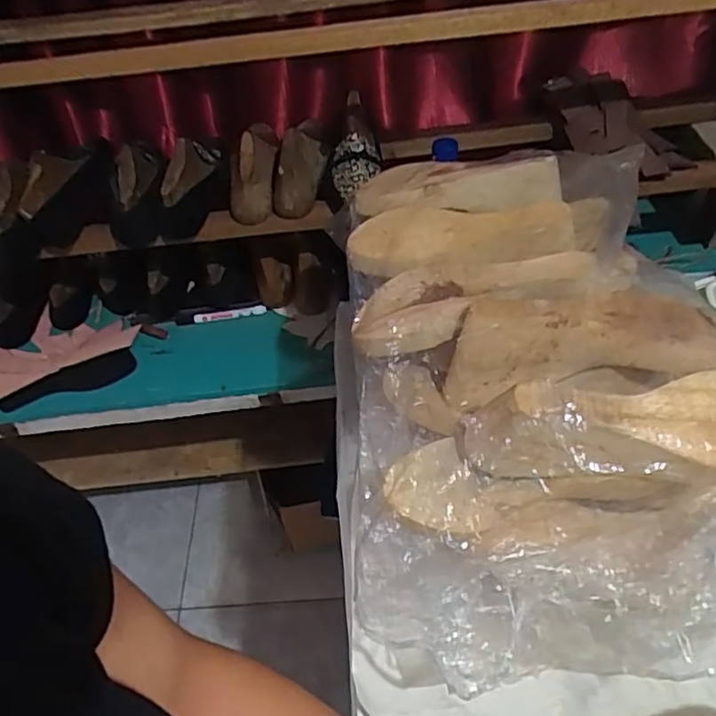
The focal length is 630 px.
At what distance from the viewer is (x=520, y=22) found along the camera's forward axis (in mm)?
684

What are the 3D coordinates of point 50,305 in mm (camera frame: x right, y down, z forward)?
(-519, -89, 1062)

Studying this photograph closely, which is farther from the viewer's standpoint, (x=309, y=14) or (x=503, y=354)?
(x=309, y=14)

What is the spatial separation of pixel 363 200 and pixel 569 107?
0.510m

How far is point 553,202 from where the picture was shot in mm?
596

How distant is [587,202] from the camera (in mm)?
728

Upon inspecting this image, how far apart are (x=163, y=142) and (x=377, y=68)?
0.376 meters

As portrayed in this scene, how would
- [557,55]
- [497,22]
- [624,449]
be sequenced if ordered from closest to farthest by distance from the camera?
[624,449]
[497,22]
[557,55]

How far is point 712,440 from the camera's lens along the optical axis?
417 mm

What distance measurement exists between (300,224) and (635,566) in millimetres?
616

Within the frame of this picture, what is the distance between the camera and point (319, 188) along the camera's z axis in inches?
35.34

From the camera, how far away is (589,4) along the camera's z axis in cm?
70.2

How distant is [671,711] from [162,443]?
1.108 meters

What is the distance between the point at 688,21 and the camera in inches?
38.96

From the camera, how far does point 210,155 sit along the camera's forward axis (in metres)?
0.925

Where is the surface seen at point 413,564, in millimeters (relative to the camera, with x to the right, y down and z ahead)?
(37, 137, 418)

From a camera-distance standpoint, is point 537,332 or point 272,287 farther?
point 272,287

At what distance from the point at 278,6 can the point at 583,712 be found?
884 mm

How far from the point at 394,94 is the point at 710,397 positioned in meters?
0.877

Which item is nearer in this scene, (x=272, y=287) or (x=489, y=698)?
(x=489, y=698)

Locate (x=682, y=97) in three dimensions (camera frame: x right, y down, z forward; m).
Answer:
(0.551, -0.443, 1.069)

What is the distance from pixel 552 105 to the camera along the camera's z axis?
100.1 centimetres

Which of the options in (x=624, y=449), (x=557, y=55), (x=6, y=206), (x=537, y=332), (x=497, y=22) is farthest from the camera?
(x=557, y=55)
